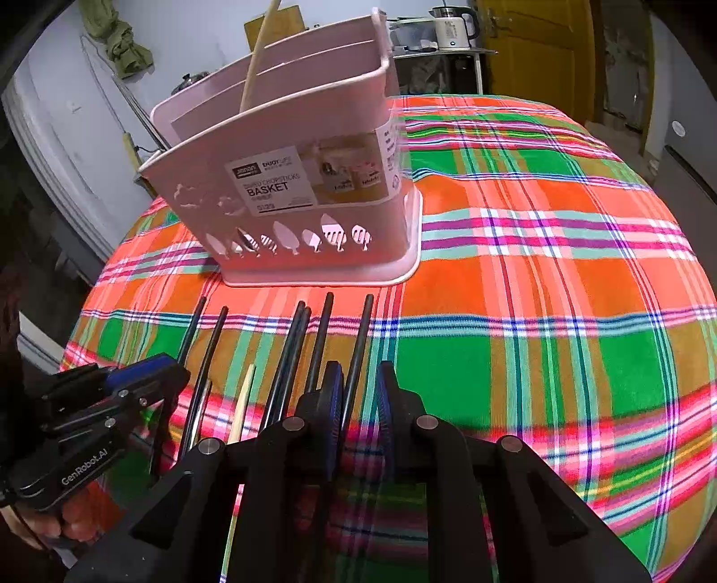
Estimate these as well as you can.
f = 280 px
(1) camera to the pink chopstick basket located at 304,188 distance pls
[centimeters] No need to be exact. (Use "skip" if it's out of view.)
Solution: Roughly 11 cm.
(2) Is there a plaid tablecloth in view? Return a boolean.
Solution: True
